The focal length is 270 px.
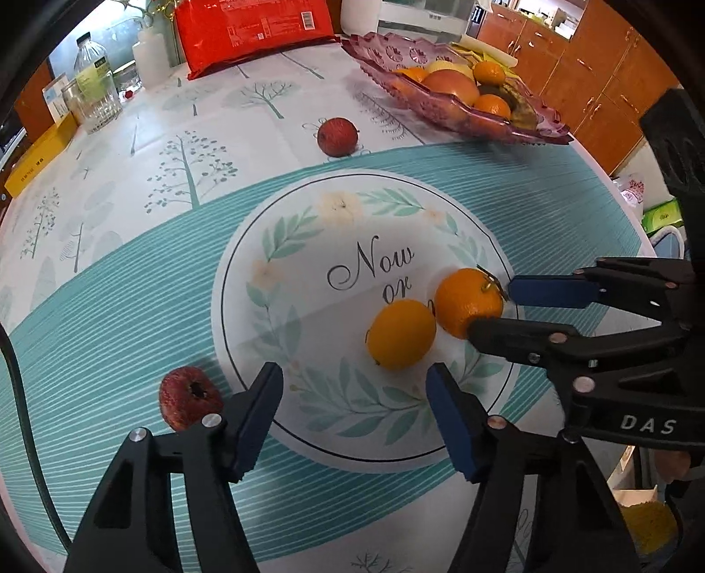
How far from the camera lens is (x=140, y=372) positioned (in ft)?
0.398

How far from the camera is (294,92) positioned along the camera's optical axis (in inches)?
9.67

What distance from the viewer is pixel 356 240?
17.0cm

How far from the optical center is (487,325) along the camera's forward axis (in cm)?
11.4

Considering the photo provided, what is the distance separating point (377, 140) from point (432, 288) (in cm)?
15.0

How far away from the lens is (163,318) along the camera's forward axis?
136mm

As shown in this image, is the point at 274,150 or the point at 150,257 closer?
the point at 150,257

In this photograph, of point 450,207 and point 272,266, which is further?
point 450,207

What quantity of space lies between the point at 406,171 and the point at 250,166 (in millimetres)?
126

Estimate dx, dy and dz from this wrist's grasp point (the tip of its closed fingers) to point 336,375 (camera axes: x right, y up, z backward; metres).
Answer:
(-0.007, -0.005, -0.006)

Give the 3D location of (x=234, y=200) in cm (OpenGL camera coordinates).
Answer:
(-8.4, 7.1, -17.4)

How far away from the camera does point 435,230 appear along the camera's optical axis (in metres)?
0.181

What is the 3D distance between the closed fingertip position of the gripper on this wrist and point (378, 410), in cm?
2.8

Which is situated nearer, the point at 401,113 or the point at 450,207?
the point at 450,207

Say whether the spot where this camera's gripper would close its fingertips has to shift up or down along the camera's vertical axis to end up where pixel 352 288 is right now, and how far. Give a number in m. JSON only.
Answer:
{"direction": "up", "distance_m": 0.041}

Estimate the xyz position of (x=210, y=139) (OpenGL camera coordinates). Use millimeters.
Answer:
(-134, 153, -201)

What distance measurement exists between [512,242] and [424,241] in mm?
82

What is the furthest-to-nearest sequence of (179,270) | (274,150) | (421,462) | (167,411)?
(274,150), (179,270), (421,462), (167,411)

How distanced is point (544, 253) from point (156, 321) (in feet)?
0.979

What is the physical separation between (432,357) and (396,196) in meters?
0.118

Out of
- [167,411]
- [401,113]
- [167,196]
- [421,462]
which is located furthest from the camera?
[401,113]

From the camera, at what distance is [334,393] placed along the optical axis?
13.3cm

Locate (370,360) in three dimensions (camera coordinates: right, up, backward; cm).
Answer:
(1.0, -3.3, -14.2)

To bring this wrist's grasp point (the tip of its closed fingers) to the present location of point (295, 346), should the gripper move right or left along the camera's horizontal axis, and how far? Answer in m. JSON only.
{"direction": "left", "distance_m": 0.029}

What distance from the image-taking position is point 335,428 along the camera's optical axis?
126 millimetres

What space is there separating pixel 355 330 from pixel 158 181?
209 millimetres

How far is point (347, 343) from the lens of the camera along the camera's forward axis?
144mm
